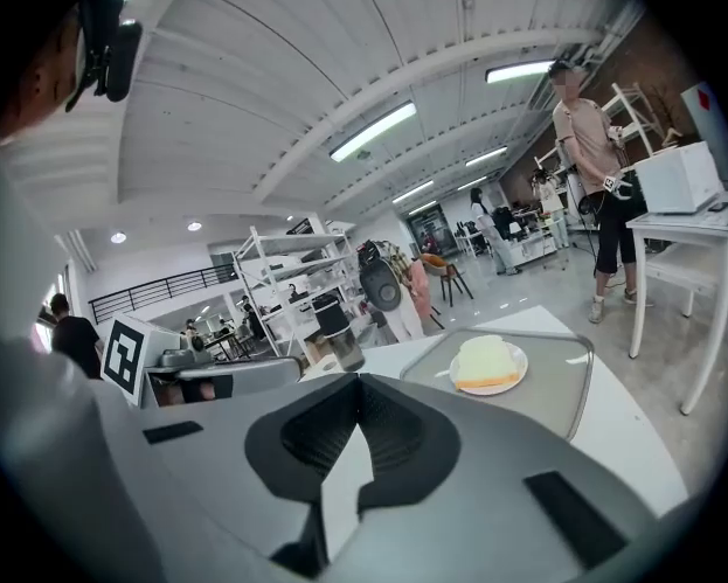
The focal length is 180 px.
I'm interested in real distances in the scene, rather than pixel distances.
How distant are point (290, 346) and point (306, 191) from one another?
2929 mm

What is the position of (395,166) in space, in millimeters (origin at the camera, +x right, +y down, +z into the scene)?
(672, -2612, 3204)

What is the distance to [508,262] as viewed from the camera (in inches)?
99.84

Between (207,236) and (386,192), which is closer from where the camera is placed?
(386,192)

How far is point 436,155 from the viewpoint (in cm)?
347.8

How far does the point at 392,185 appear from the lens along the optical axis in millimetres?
4414

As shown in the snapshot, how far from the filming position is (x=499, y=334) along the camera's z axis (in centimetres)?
38.2

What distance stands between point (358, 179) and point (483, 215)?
8.693 ft

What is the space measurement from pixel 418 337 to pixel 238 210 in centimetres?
302.4

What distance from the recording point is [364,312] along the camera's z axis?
393.7cm

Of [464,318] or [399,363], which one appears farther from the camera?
[464,318]

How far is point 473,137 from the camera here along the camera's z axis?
286.1cm

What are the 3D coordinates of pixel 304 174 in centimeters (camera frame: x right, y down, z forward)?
(-101.8, -200.5, 260.5)

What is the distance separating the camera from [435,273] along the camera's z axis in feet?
8.647

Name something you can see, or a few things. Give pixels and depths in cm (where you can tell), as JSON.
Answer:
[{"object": "bread", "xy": [487, 361], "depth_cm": 28.1}, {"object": "plate", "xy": [521, 363]}]

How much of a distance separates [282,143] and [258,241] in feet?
4.382

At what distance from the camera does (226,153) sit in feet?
4.611

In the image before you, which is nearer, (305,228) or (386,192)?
(386,192)
